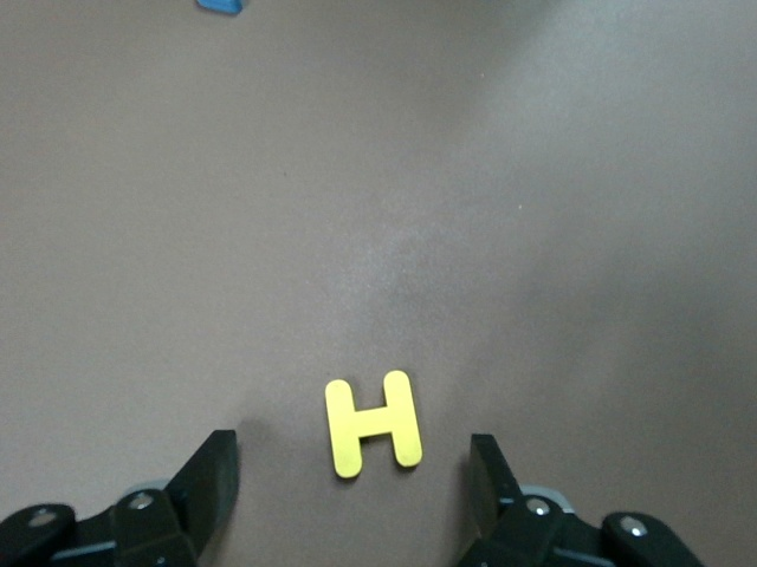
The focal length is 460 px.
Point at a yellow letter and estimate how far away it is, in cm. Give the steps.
Pixel: (395, 418)
Endpoints: (330, 431), (415, 417)
Apparent size = √((415 − 330)² + (431 − 417)²) = 86 px
Real size ≈ 2.9 cm
Depth = focal length × real size / apparent size = 460 × 2.9 / 86 = 15.5 cm
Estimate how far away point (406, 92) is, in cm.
20.7
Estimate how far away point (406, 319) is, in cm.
17.3
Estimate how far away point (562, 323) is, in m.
0.175
